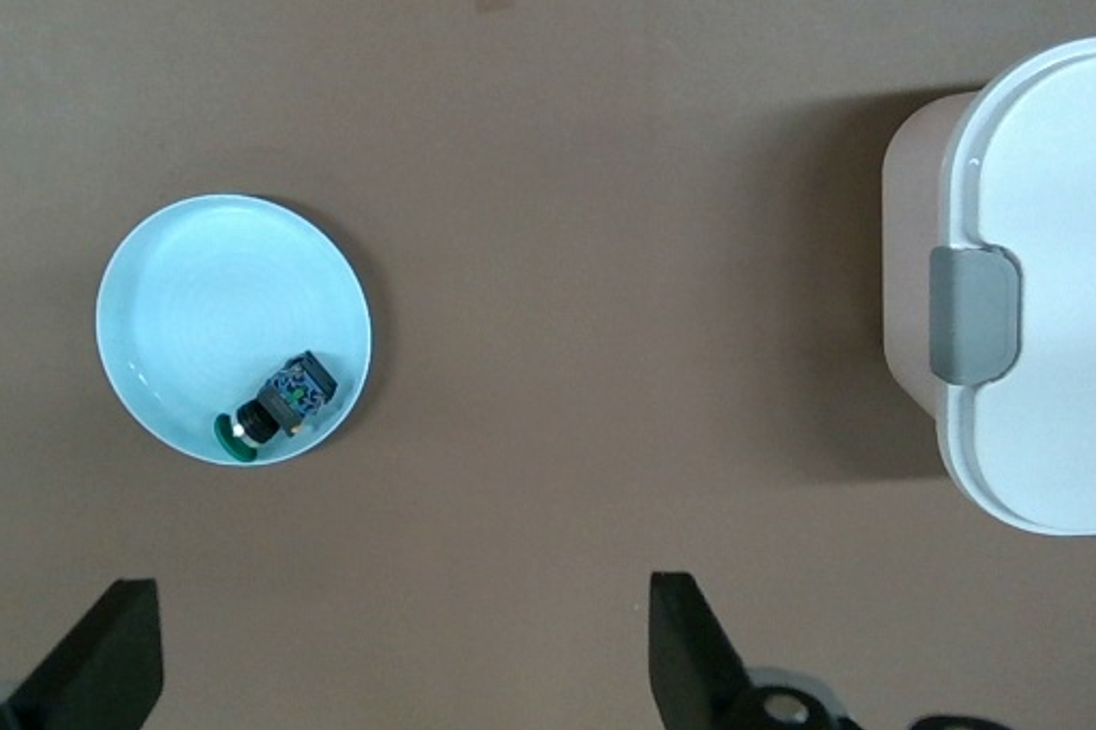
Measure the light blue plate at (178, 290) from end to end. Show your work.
Real size ≈ 18.7 cm
Endpoints: (97, 330), (371, 330)
Apparent size = 371 - 97 = 274 px
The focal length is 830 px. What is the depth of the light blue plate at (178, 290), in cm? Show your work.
Depth = focal length · real size / apparent size = 830 · 18.7 / 274 = 56.6 cm
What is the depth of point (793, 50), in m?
0.508
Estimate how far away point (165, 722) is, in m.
0.630
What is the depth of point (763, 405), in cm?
55.2
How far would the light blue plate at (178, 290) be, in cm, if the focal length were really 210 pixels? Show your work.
Depth = focal length · real size / apparent size = 210 · 18.7 / 274 = 14.3 cm
